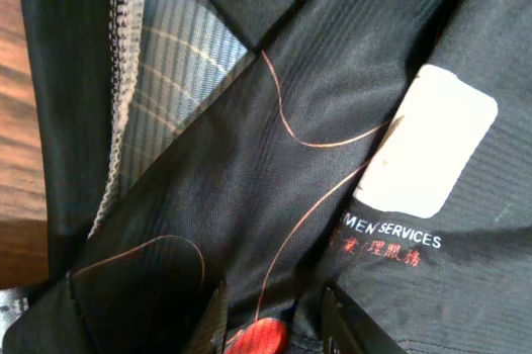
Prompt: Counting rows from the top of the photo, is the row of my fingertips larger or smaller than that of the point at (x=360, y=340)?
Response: smaller

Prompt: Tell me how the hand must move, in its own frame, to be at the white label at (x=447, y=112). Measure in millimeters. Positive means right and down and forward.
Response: 50, -49, 22

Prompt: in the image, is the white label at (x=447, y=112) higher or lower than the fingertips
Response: higher

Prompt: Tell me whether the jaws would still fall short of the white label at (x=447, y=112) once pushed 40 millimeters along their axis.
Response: no

